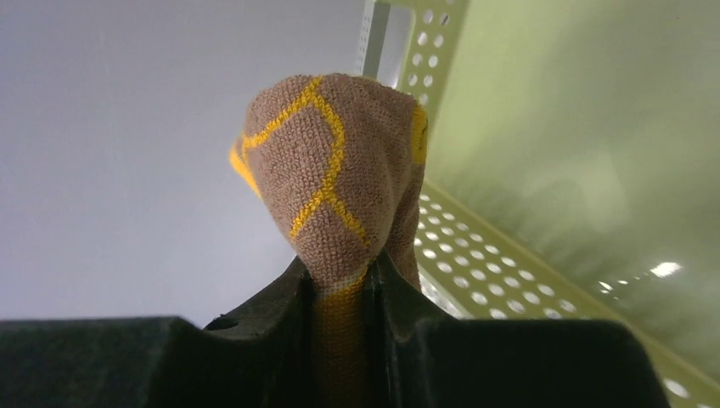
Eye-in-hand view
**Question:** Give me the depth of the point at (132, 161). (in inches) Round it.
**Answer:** 12 in.

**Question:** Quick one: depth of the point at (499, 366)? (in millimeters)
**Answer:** 31 mm.

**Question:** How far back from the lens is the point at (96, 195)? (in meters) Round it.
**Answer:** 0.32 m.

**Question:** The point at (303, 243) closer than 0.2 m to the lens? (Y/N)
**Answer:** Y.

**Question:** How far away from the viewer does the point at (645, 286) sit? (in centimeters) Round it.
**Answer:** 20 cm.

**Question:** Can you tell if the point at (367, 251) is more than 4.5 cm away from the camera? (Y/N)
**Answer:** Y.

